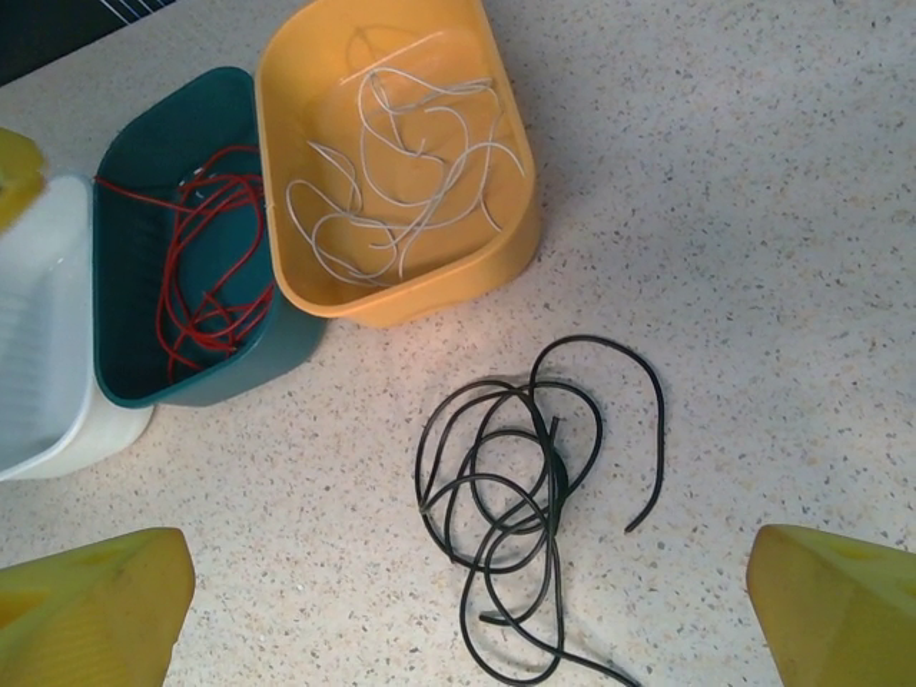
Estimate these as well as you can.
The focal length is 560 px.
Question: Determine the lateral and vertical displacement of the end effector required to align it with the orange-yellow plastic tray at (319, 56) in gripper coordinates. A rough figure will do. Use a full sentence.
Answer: To line the gripper up with the orange-yellow plastic tray at (319, 56) in its own frame, it should move 108 mm left and 85 mm up.

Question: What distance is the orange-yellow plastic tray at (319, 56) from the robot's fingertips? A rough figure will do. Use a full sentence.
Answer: The gap between the jaw tips and the orange-yellow plastic tray at (319, 56) is about 422 mm.

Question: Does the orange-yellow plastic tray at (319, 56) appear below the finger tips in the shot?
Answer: No.

